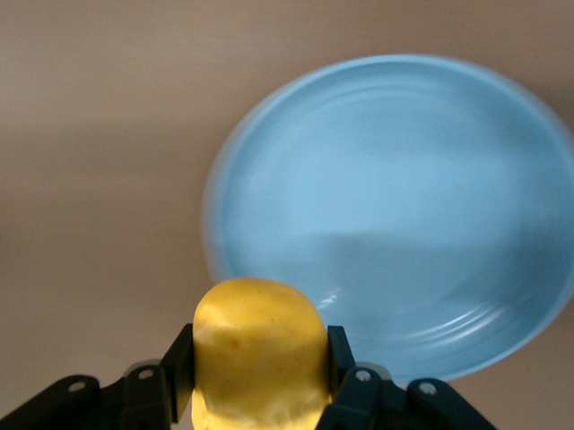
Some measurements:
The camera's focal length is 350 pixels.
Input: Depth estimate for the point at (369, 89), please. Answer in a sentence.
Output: The point at (369, 89) has a depth from the camera of 18.0 centimeters.
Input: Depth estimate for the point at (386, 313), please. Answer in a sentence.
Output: The point at (386, 313) has a depth from the camera of 22.8 centimeters.
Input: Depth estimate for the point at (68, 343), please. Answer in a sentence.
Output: The point at (68, 343) has a depth from the camera of 32.9 centimeters.
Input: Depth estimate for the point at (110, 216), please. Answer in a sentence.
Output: The point at (110, 216) has a depth from the camera of 26.1 centimeters.
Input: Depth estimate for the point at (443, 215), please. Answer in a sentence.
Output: The point at (443, 215) has a depth from the camera of 20.1 centimeters.
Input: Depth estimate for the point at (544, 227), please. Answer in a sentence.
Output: The point at (544, 227) has a depth from the camera of 18.7 centimeters.
